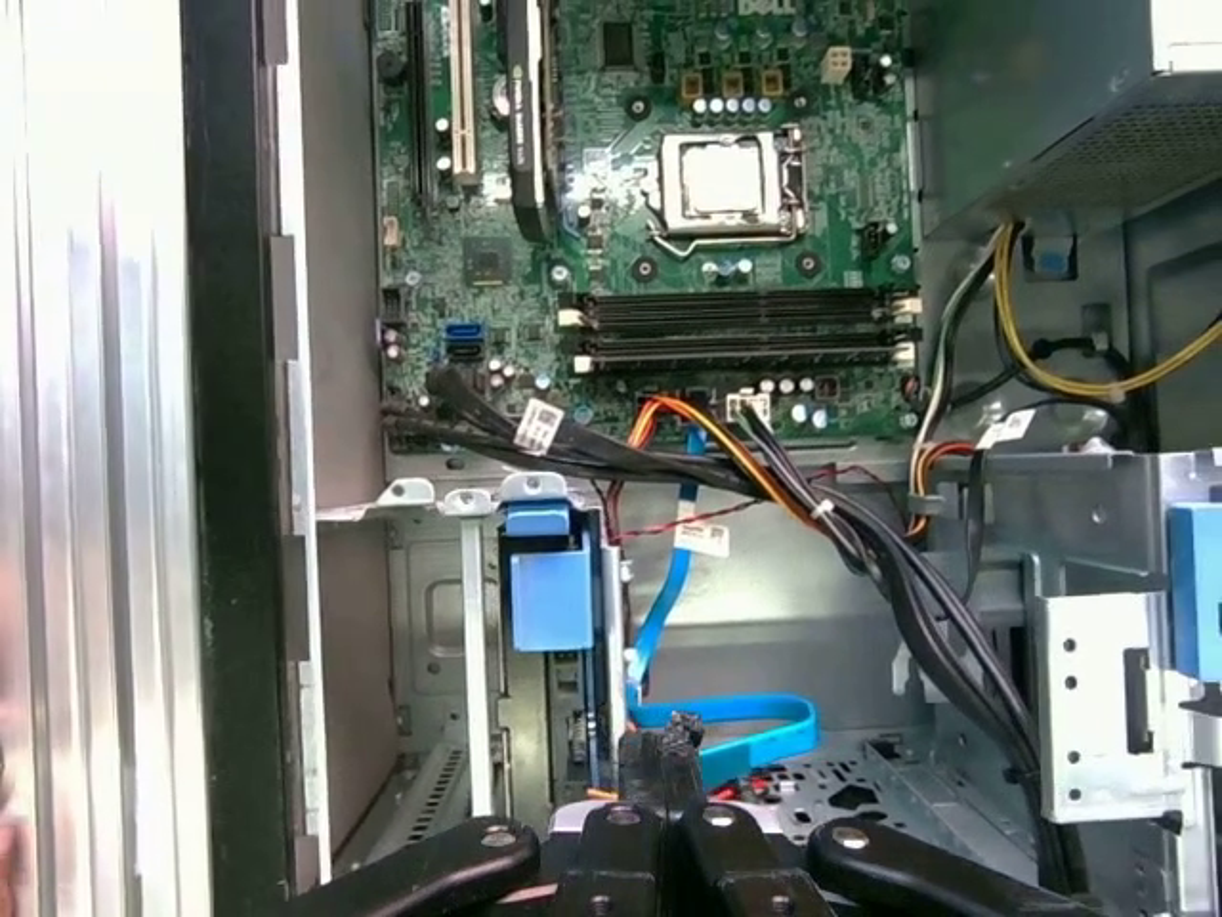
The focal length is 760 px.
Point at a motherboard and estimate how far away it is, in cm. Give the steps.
Location: (642, 199)
Endpoints: (382, 221), (911, 221)
Span in the image = 911 − 382 = 529 px
Actual span ≈ 24.1 cm
Distance from the camera = focal length × actual span ÷ span in the image = 760 × 24.1 ÷ 529 = 34.6 cm
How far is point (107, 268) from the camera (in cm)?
35.8
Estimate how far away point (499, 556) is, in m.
0.206
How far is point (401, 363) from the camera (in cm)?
33.8
